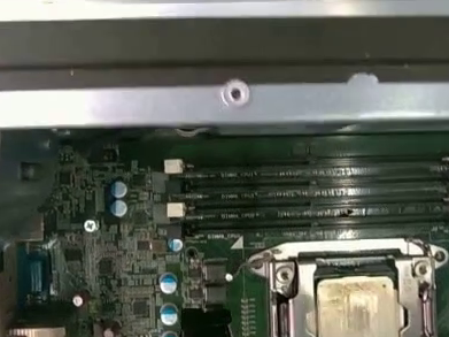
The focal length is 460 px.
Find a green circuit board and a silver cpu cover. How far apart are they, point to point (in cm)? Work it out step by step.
Green circuit board: at (247, 193), depth ≈ 22.7 cm
Silver cpu cover: at (351, 301), depth ≈ 22.0 cm
Gap in the image plane ≈ 7.2 cm
Depth gap = 22.7 - 22.0 = 0.7 cm
Straight-line distance = sqrt(gap in the image plane^2 + depth gap^2) = sqrt(7.2^2 + 0.7^2) = 7.2 cm
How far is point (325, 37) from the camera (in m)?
0.080
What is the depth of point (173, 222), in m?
0.220
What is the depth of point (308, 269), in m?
0.221
